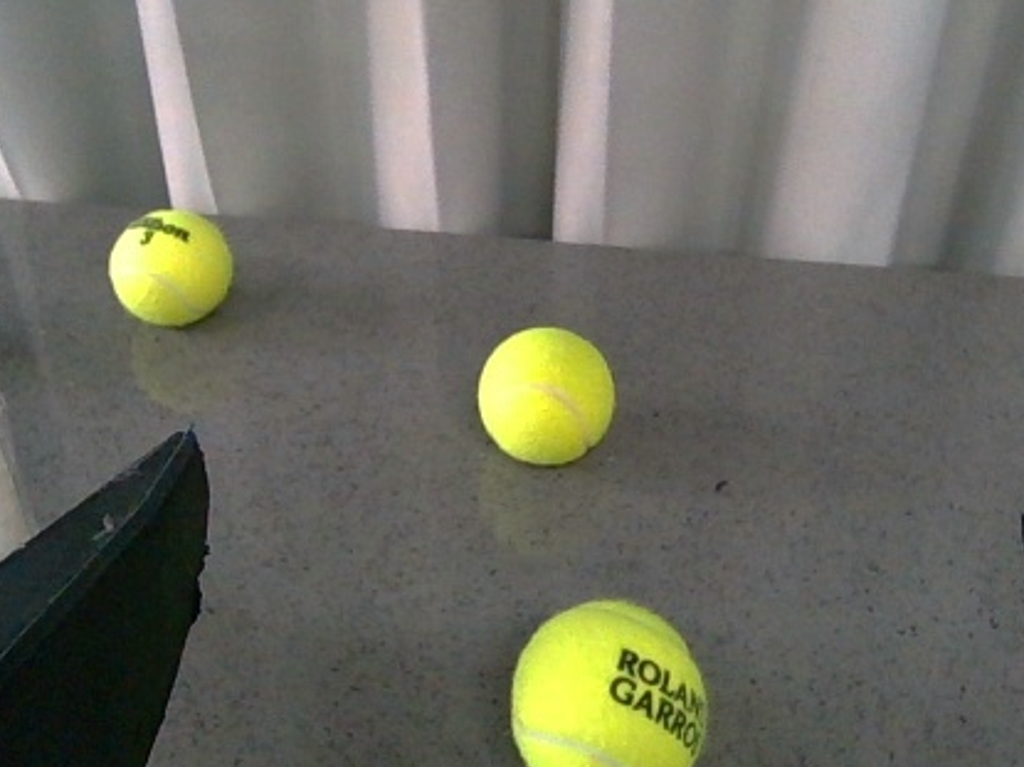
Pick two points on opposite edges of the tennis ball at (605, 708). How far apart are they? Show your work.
Physical span ≈ 6.4 cm
Edge pixels: (519, 744), (697, 670)
Apparent span = √((697 - 519)² + (744 - 670)²) = 193 px
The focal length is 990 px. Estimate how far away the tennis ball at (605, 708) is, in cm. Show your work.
Depth = focal length × physical span / apparent span = 990 × 6.4 / 193 = 32.8 cm
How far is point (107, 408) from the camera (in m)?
0.522
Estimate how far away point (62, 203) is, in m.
0.725
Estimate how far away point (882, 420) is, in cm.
52.8
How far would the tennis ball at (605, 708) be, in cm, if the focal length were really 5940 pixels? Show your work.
Depth = focal length × physical span / apparent span = 5940 × 6.4 / 193 = 197.0 cm
